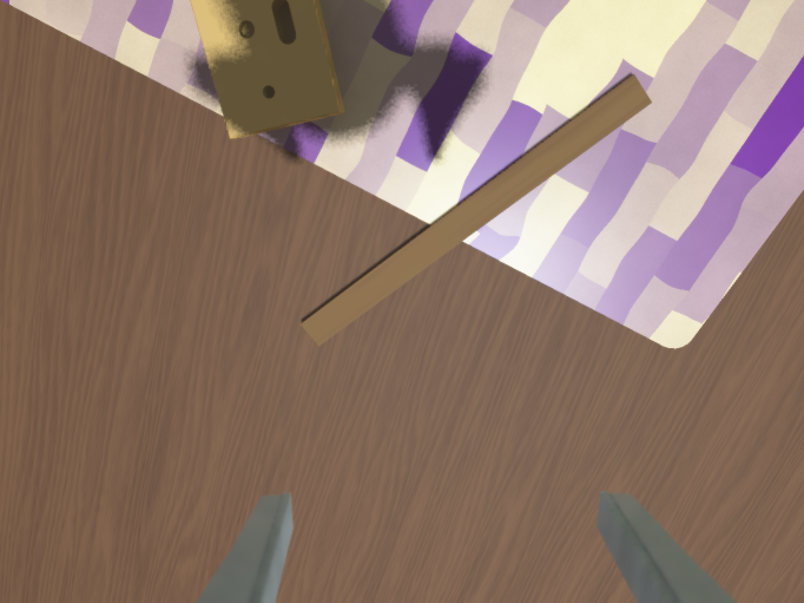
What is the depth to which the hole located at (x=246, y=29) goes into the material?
Around 6 millimeters
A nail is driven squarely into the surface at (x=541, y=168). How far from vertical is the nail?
Around 0°
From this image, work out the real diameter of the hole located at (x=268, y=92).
Around 6 millimeters
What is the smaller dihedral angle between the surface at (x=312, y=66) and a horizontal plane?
Around 0°
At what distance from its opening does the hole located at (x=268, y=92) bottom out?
Around 7 millimeters
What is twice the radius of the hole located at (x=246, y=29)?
Around 7 millimeters
